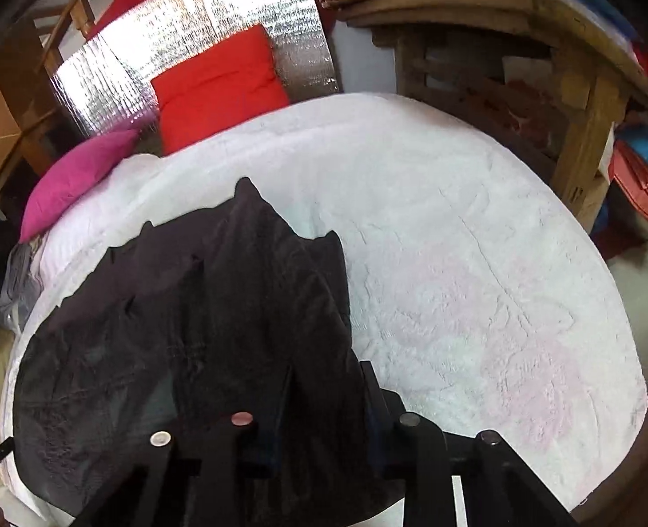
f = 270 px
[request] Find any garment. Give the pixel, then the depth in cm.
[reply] (206, 315), 15.8 cm
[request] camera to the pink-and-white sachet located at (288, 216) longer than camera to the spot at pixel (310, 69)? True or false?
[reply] This image doesn't seem to have a pink-and-white sachet in it.
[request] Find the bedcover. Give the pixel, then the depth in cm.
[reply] (472, 270), 19.9 cm
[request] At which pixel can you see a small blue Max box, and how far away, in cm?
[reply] I don't see the small blue Max box anywhere in the frame.
